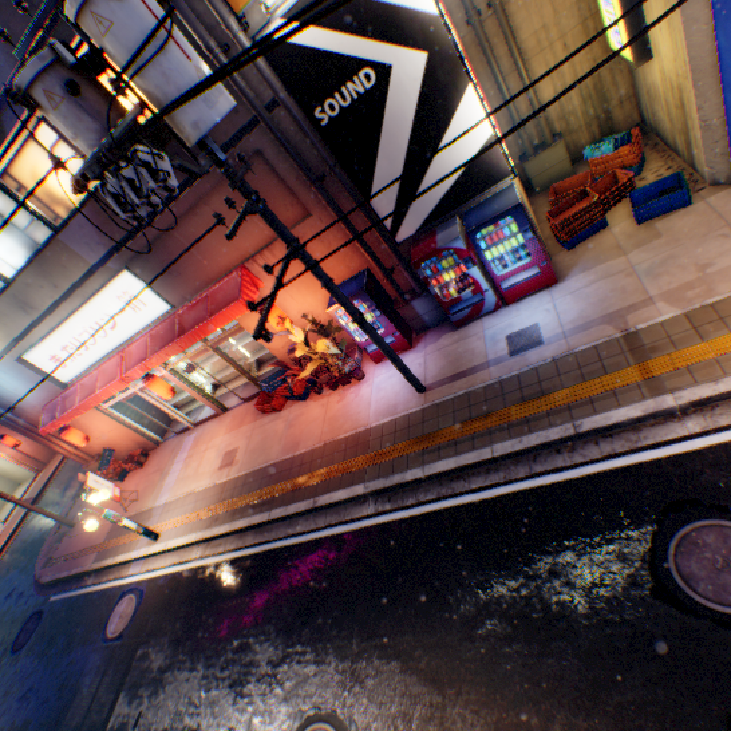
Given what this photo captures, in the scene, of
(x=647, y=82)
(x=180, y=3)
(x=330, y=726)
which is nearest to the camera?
(x=330, y=726)

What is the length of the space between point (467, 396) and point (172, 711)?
8.51 m

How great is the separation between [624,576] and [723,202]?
6926 millimetres

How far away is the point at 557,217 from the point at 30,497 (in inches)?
1119

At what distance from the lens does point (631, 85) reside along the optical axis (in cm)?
1018

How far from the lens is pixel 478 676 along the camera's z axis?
550 cm

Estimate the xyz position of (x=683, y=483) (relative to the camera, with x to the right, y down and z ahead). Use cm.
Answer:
(418, 157, 550)

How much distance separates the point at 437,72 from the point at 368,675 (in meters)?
9.69

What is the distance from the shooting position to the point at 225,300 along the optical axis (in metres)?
10.5

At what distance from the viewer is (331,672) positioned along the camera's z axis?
22.2ft

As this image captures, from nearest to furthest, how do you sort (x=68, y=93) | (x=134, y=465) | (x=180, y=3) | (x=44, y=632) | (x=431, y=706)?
1. (x=68, y=93)
2. (x=431, y=706)
3. (x=180, y=3)
4. (x=44, y=632)
5. (x=134, y=465)

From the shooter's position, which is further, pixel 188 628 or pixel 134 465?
pixel 134 465

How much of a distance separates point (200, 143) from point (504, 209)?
529cm

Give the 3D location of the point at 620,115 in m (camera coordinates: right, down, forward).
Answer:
(6.26, -6.09, 10.63)

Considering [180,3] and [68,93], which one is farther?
[180,3]

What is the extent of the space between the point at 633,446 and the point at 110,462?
686 inches

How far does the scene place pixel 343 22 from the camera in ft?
22.8

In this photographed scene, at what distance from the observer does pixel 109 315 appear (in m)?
12.4

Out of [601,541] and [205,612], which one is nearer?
[601,541]

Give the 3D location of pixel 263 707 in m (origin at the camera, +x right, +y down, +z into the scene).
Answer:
(-1.74, 5.83, 7.11)

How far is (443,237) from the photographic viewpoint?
8.84 m

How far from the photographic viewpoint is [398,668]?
243 inches

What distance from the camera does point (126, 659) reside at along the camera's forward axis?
10094 mm
